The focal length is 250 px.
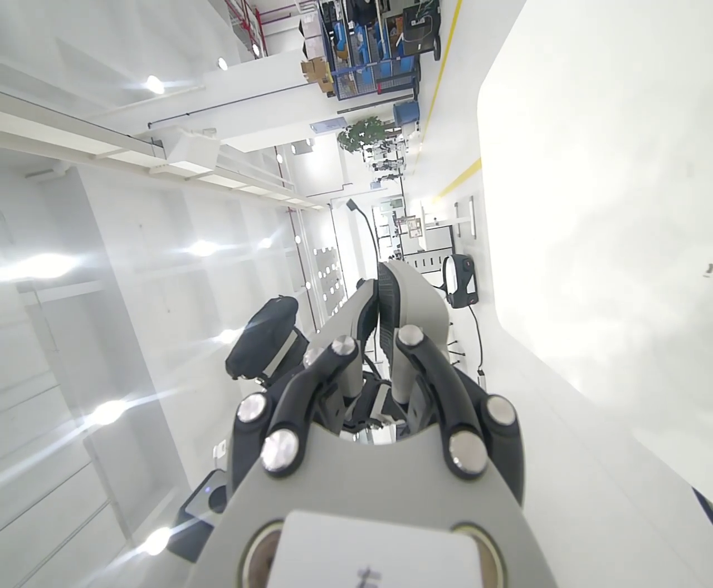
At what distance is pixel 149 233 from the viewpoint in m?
4.122

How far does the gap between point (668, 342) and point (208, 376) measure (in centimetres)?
594.8

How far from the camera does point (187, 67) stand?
4935mm

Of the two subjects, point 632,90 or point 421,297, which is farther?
point 632,90

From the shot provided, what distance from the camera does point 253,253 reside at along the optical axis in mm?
6292

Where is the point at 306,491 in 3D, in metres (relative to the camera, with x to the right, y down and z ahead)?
(-0.018, 0.055, 0.063)

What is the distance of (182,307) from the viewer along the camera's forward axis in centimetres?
436.5

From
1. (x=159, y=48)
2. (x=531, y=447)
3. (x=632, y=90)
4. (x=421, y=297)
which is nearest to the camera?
(x=421, y=297)

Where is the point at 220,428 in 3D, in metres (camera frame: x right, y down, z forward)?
(-3.038, 2.962, 4.787)

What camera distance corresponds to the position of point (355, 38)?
4328 mm

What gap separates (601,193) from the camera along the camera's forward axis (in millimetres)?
282

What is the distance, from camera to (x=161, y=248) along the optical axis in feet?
13.877

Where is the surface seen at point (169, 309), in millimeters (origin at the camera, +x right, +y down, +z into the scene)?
(-3478, 573, 4133)

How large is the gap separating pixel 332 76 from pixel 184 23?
10.503ft

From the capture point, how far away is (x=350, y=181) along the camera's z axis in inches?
302.37

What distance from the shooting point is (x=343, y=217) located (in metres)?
7.972

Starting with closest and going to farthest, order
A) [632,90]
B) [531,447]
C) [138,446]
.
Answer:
[632,90]
[531,447]
[138,446]

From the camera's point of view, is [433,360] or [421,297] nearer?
[433,360]

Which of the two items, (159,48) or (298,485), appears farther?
(159,48)

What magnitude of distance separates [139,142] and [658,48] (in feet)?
18.133

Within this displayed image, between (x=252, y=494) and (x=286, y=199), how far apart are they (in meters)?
8.004

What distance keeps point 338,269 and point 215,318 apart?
164.72 inches

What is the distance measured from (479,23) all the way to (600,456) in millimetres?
3139
